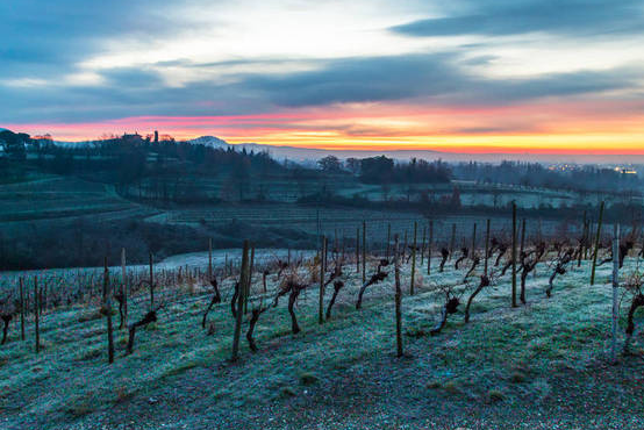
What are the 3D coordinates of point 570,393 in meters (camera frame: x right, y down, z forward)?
(3.07, 2.22, 6.01)

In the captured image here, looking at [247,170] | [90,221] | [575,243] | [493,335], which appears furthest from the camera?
[247,170]

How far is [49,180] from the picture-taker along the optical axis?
60.9 meters

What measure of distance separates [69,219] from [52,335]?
3573cm

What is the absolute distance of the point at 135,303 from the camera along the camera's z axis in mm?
14039

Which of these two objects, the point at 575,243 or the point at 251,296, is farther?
the point at 575,243

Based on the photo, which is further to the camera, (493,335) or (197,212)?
(197,212)

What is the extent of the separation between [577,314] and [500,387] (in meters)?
3.18

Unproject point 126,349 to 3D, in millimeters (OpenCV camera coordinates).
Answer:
(-3939, 2700, 9211)

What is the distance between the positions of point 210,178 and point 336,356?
65342 millimetres

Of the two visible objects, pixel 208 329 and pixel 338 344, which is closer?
pixel 338 344

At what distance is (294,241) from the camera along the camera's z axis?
39.4 meters

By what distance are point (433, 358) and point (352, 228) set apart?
3875 centimetres

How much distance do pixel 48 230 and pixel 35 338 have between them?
30136mm

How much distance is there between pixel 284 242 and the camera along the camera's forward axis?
38822 mm

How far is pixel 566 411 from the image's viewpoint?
5647mm

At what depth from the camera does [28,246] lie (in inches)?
1302

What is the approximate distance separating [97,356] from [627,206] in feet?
151

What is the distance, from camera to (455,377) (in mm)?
6582

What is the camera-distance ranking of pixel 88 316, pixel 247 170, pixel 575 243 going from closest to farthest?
pixel 88 316, pixel 575 243, pixel 247 170

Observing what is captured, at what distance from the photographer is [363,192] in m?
66.5

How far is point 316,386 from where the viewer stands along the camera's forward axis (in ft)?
22.0

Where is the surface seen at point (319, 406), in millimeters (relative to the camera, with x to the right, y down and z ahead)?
(-45, 2536, 6211)
